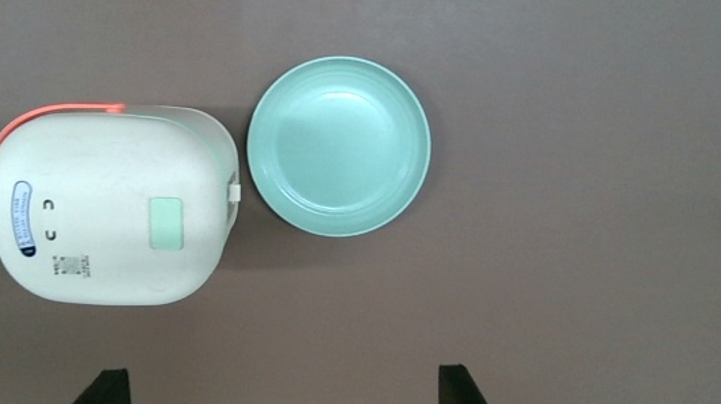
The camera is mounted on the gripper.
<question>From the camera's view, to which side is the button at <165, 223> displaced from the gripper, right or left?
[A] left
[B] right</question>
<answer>A</answer>
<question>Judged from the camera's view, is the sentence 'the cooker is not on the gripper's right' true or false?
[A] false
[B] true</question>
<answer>B</answer>
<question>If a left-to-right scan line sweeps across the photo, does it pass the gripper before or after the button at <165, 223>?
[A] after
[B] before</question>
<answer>A</answer>
